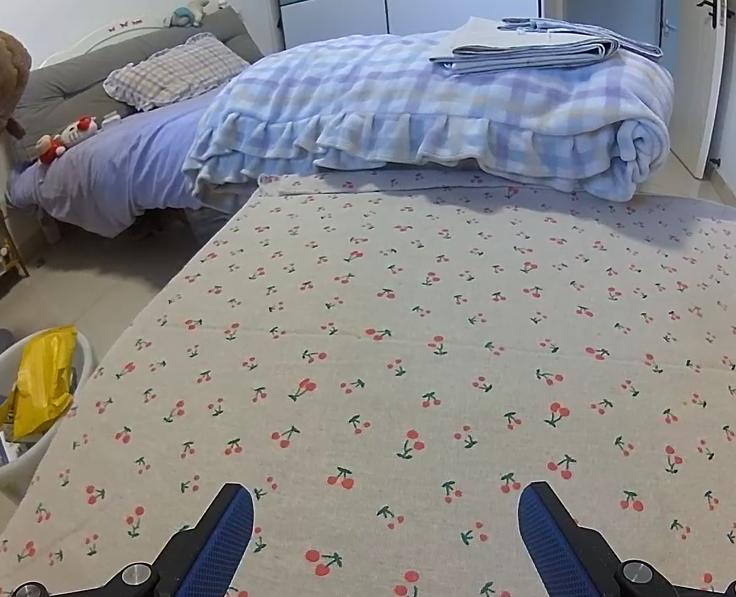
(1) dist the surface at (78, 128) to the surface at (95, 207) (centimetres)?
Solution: A string stretched from the surface at (78, 128) to the surface at (95, 207) would measure 38.2 centimetres.
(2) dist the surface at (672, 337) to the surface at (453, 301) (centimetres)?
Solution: A string stretched from the surface at (672, 337) to the surface at (453, 301) would measure 17.5 centimetres.
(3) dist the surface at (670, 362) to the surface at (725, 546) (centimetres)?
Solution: A string stretched from the surface at (670, 362) to the surface at (725, 546) would measure 13.9 centimetres.
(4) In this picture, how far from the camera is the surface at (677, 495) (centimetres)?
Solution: Relative to the camera, the surface at (677, 495) sits at a depth of 16.1 centimetres.
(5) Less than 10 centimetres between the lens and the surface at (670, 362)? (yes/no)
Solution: no
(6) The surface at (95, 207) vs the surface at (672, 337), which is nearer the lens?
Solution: Of the surface at (95, 207) and the surface at (672, 337), the lower depth value goes to the surface at (672, 337).
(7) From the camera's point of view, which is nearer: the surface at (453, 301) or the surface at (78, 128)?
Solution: Of the surface at (453, 301) and the surface at (78, 128), the lower depth value goes to the surface at (453, 301).
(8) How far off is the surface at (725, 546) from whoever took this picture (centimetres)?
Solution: Judging by eye, the surface at (725, 546) is 12.9 centimetres from the camera.
